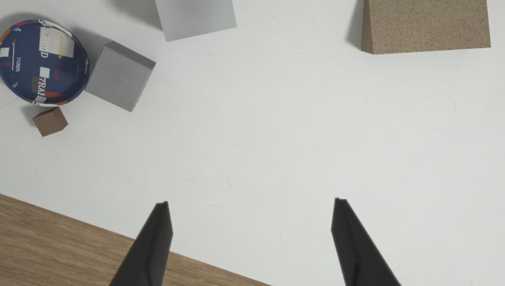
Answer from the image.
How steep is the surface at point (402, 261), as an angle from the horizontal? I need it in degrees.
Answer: 0
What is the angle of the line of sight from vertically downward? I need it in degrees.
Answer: 22
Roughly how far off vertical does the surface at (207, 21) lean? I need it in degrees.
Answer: 90
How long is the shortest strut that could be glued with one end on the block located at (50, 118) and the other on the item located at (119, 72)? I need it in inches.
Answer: 1.9
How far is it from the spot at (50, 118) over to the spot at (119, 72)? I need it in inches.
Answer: 3.8
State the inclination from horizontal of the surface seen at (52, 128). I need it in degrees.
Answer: 0
